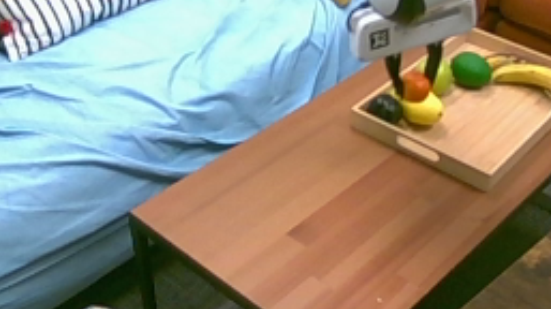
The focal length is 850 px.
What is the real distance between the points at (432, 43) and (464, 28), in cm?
5.5
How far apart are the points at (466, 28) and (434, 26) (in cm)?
5.8
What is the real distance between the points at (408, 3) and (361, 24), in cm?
18.1
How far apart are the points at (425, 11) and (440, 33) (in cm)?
22.2
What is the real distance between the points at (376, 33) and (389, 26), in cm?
2.1
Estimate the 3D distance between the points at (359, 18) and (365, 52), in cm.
5.4
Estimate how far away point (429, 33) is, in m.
1.287
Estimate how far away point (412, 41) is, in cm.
128.5
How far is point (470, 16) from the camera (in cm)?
128.9
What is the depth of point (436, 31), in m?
1.289
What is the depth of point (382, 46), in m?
1.271
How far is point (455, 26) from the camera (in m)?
1.297
